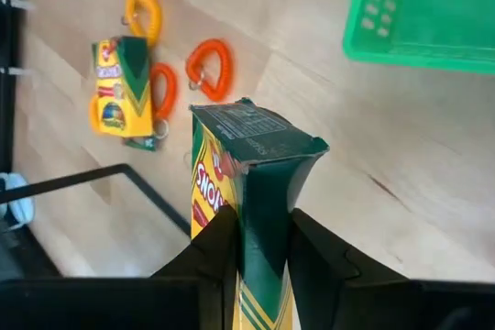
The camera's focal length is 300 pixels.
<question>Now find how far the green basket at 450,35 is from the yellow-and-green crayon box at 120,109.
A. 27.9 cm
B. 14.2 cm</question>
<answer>A</answer>
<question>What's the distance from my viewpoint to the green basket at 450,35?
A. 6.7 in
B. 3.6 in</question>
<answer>A</answer>
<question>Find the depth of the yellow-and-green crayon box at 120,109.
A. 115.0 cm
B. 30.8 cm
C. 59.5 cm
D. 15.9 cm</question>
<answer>B</answer>
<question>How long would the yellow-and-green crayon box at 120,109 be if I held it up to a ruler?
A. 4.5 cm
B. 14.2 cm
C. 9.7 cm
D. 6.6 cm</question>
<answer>C</answer>
